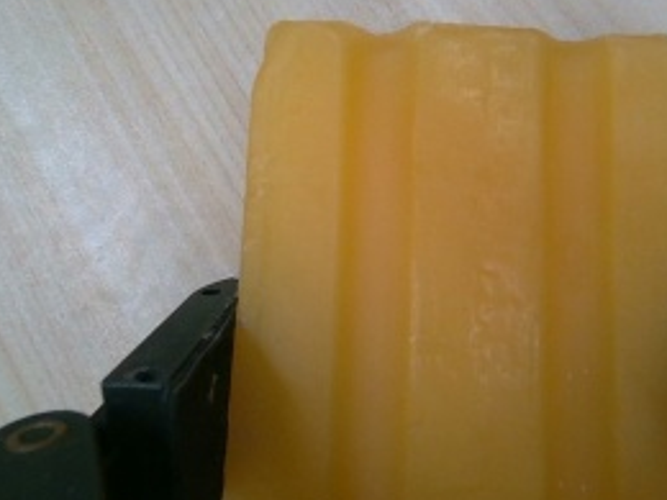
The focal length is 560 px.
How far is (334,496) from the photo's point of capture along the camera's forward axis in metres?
0.076

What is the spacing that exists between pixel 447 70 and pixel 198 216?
0.062m

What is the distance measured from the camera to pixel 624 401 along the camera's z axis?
0.238 ft

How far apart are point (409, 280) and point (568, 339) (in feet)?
0.079

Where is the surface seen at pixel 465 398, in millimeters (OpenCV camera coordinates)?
(18, 21, 75)

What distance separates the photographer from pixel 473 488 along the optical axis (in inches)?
2.86

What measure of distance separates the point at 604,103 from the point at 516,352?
0.130 feet

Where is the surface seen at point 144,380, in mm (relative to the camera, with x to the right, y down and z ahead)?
(-22, 15, 68)

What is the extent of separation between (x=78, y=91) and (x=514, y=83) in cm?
9.4

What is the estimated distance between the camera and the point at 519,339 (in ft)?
0.248

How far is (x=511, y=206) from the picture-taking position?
0.258 feet

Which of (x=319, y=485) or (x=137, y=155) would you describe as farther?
(x=137, y=155)

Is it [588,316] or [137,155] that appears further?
[137,155]

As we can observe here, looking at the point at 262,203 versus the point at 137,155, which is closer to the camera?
the point at 262,203

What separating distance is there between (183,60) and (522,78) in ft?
0.251

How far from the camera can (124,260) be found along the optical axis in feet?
0.396

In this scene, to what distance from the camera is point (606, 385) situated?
0.073 metres

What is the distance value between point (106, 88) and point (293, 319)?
7.7 cm

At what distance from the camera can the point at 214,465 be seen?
7.7 centimetres

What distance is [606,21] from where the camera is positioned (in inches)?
4.64

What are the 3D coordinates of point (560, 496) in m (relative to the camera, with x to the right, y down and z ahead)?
(0.031, 0.034, 0.072)
